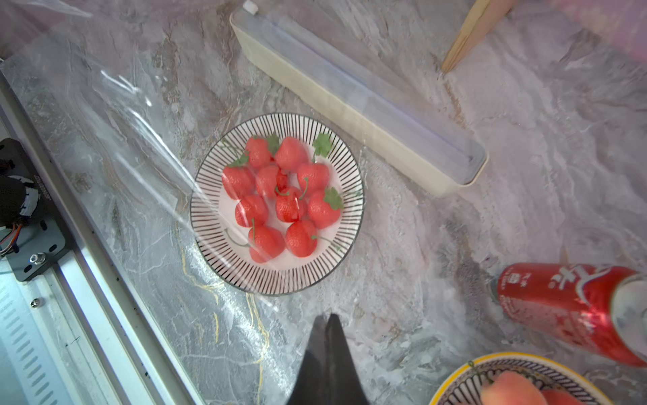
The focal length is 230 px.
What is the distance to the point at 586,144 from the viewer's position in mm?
302

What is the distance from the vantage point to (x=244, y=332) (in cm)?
26.8

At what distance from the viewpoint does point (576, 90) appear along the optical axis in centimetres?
32.0

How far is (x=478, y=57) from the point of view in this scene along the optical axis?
340mm

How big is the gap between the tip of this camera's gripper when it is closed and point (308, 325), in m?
0.194

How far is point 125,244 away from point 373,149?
0.350 metres

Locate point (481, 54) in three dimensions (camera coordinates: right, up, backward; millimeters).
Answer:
(236, 202, -341)

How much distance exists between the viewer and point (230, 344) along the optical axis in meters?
0.266

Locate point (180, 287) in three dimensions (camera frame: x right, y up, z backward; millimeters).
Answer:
(-179, -103, -283)

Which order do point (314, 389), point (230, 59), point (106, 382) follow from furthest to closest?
point (230, 59) → point (106, 382) → point (314, 389)

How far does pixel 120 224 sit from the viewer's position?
0.305 metres

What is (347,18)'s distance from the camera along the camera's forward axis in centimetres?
36.7

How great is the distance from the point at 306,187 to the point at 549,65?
395 mm

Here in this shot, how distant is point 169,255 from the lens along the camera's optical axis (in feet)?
0.959

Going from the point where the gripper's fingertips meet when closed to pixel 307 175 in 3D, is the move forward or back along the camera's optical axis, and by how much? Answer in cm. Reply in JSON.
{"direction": "forward", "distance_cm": 17.2}

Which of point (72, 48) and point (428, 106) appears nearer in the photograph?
point (428, 106)

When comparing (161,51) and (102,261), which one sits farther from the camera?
(161,51)

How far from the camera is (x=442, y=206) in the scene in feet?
0.960

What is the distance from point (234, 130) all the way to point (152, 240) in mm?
174

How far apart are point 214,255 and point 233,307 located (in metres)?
0.066

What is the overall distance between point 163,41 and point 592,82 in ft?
2.147

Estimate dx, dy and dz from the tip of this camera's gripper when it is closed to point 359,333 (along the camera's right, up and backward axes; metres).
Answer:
(0.040, -0.095, -0.167)

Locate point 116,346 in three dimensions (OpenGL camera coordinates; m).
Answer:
(-0.248, -0.165, -0.270)

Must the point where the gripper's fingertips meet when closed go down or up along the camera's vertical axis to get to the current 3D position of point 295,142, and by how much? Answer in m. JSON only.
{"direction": "up", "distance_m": 0.116}

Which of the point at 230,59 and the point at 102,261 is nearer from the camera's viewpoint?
the point at 102,261

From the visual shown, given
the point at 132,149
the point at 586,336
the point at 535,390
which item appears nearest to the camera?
the point at 586,336

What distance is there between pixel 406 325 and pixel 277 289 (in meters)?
0.154
